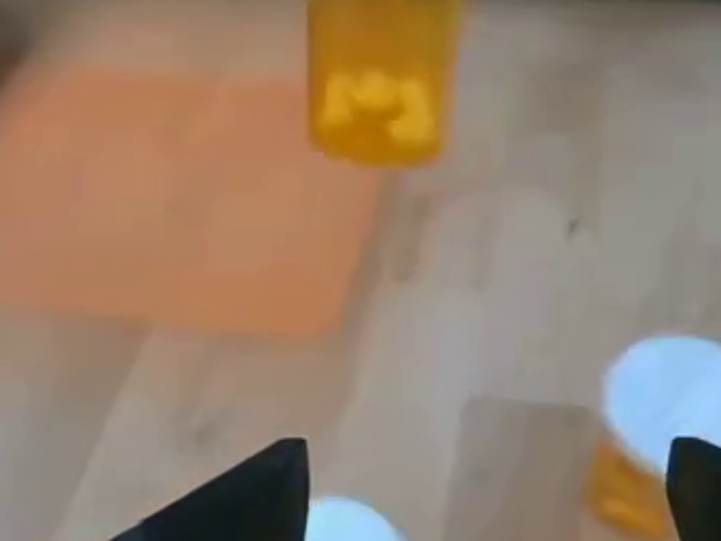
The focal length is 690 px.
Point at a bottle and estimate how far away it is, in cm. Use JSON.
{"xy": [385, 9], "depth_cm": 8.9}
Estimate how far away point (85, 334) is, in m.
0.294
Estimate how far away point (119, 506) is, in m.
0.251
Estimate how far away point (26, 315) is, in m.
0.301
